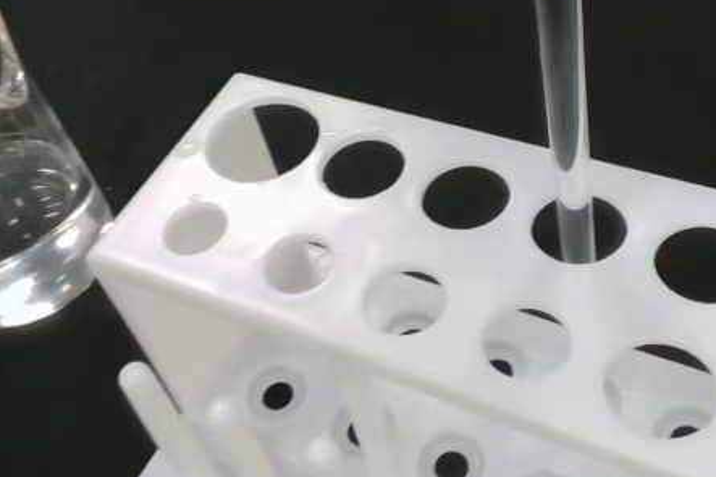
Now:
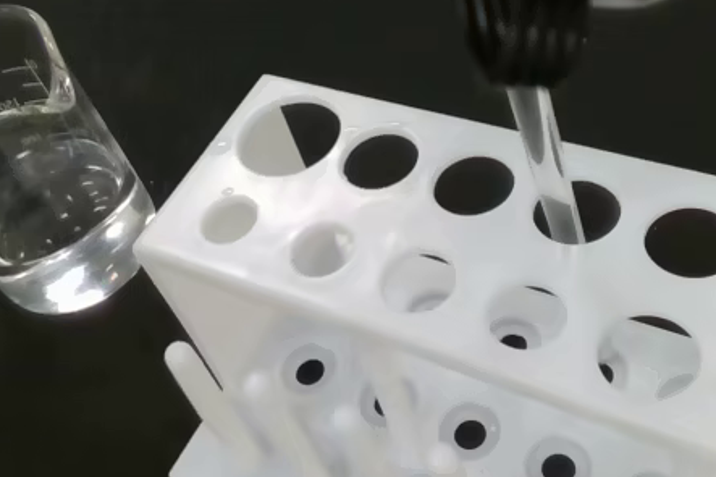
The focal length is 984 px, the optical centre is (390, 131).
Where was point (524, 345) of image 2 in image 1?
[511, 371]
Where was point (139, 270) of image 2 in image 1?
[94, 282]
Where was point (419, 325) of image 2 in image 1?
[404, 349]
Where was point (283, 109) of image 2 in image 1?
[256, 110]
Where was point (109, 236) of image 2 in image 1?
[61, 245]
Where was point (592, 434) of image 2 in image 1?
[583, 469]
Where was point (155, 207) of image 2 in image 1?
[113, 214]
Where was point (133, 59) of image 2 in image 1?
[94, 57]
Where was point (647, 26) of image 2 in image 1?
[638, 36]
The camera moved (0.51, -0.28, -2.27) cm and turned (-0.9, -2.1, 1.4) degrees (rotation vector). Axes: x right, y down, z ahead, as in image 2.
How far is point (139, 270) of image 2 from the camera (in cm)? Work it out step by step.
In image 1: (94, 282)
Lens distortion: small
Without the rotation = (94, 282) rotated by (0.9, 2.1, -1.4) degrees = (137, 271)
Parallax in x = 137 − 139 = -2 px, too small to triangulate
Depth ≈ 38.1 cm
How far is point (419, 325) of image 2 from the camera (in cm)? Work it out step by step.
In image 1: (404, 349)
Lens distortion: small
Without the rotation = (404, 349) rotated by (0.9, 2.1, -1.4) degrees = (445, 332)
Parallax in x = 445 − 419 = 26 px
Pixels from centre = 445 − 390 = 55 px
Depth = (focal length × move right − pixels from centre × move ahead) ÷ parallax = (984 × 0.51 − 55 × (-2.27)) ÷ 26 = (501.84 − (-124.85)) ÷ 26 = 626.69 ÷ 26 = 24.1 cm
